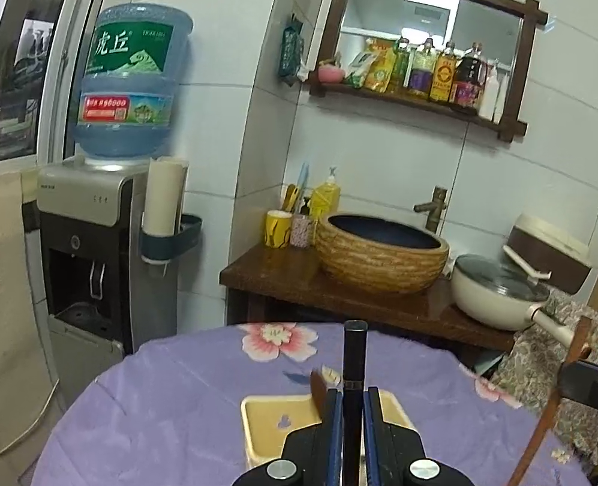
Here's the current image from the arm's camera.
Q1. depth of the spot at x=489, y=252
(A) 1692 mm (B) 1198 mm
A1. B

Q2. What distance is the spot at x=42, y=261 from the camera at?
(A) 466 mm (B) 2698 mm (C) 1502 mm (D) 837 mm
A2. D

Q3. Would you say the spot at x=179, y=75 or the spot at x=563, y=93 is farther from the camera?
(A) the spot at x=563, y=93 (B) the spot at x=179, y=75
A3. A

